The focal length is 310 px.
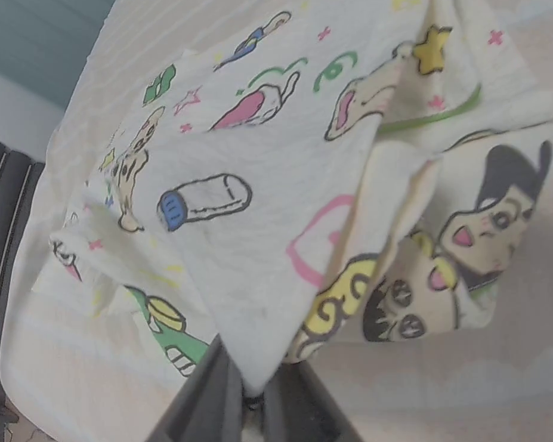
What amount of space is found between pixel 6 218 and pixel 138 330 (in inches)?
73.17

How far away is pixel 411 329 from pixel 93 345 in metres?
0.232

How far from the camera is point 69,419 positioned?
0.215 metres

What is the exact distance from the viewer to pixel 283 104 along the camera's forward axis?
0.117m

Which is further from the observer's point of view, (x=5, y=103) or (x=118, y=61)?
(x=5, y=103)

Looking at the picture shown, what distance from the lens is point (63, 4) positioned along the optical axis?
1173 millimetres

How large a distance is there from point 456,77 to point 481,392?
112 millimetres

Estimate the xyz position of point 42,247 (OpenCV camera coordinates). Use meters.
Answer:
(-0.338, 0.051, 0.379)

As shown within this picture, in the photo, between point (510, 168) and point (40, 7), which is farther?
point (40, 7)

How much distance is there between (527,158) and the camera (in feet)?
0.277

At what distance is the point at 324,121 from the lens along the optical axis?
3.79 inches

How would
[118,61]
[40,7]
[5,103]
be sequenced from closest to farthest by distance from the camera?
[118,61]
[40,7]
[5,103]

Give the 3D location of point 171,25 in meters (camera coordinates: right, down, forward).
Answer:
(-0.141, -0.264, 0.352)

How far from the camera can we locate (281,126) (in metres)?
0.109

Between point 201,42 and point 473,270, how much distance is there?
30.5 cm

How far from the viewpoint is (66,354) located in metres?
0.242

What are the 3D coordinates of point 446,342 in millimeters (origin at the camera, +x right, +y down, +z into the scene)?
(60, 44, 101)

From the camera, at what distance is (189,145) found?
0.390 ft

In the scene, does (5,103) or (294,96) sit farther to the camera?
(5,103)

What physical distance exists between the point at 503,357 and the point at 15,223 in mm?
2072

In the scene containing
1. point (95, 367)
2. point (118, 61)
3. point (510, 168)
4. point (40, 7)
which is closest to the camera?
point (510, 168)

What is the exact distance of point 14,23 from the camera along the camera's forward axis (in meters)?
1.147
